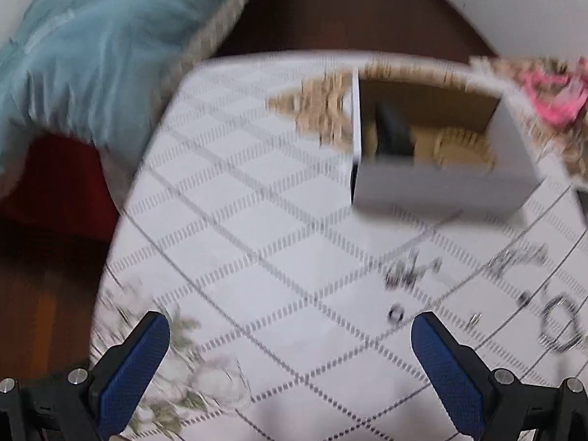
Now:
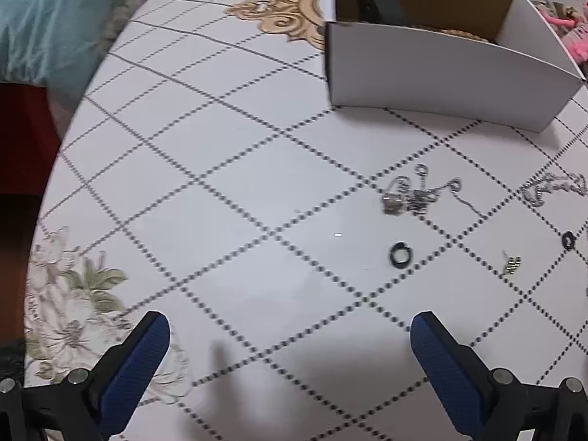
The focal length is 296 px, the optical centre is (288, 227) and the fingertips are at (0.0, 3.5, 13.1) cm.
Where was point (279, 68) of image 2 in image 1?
[313, 164]
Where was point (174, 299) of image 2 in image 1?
[238, 340]
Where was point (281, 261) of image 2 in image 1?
[316, 316]
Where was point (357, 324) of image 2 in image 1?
[366, 358]
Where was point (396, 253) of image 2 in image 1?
[393, 312]
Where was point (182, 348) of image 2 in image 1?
[243, 374]
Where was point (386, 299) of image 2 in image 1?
[386, 342]
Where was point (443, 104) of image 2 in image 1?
[435, 203]
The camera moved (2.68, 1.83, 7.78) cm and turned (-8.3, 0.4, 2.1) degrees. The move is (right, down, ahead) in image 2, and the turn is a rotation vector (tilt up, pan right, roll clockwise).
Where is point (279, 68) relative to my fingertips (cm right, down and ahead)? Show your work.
In image 1: (313, 164)
Lens distortion: too large to triangulate
Estimated depth ≈ 20.6 cm
Right of the camera ≈ -0.7 cm
Down from the camera ≈ -12.4 cm
Offset = (right, down, depth) - fingertips = (-0.7, -12.4, 20.6) - (0.0, 3.5, 13.1) = (-0.7, -15.9, 7.5) cm
If I closed now, would that point be between the fingertips? no
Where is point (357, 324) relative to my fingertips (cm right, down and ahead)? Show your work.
In image 1: (366, 358)
Lens distortion: too large to triangulate
Estimated depth ≈ 14.6 cm
Right of the camera ≈ 3.6 cm
Down from the camera ≈ 5.0 cm
Offset = (right, down, depth) - fingertips = (3.6, 5.0, 14.6) - (0.0, 3.5, 13.1) = (3.6, 1.5, 1.5) cm
If I closed now, would that point be between the fingertips? no
